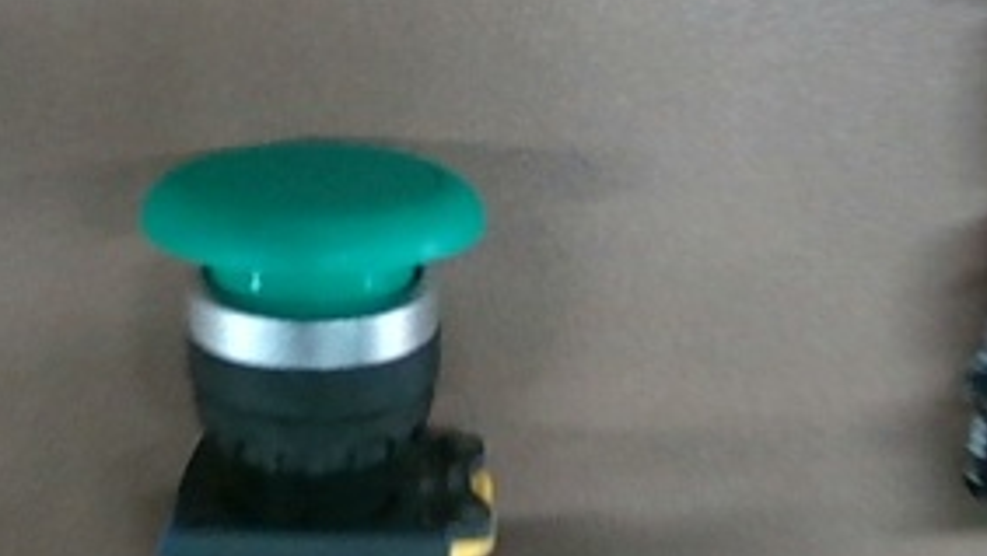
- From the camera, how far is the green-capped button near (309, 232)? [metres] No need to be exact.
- 0.14 metres
